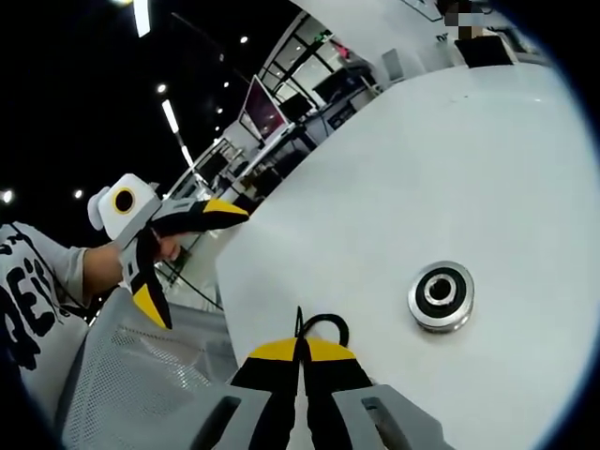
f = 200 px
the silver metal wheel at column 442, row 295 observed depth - 0.087 meters
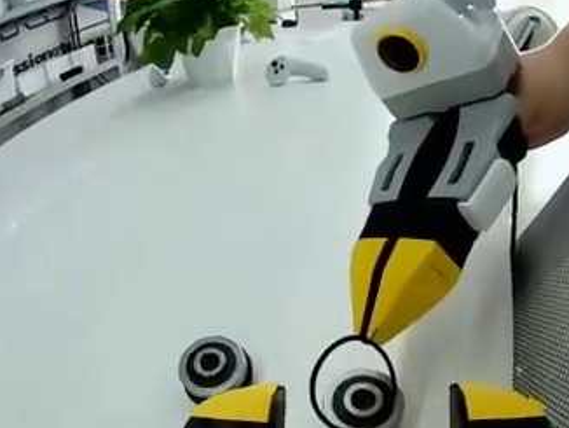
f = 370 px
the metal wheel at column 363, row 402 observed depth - 0.164 meters
